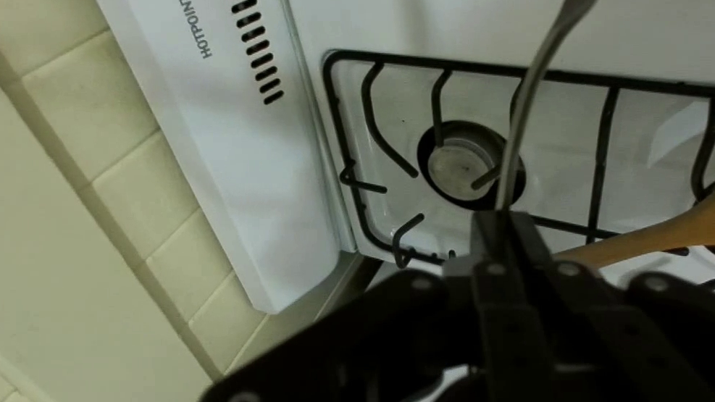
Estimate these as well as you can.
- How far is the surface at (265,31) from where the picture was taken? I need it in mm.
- The depth is 408 millimetres.
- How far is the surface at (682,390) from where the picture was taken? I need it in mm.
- The depth is 76 millimetres.
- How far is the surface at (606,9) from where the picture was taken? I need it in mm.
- The depth is 298 millimetres.
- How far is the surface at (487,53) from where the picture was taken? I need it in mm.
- The depth is 357 millimetres.
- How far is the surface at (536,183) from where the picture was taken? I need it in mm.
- The depth is 416 millimetres.
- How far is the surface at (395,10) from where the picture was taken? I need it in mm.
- The depth is 370 millimetres.
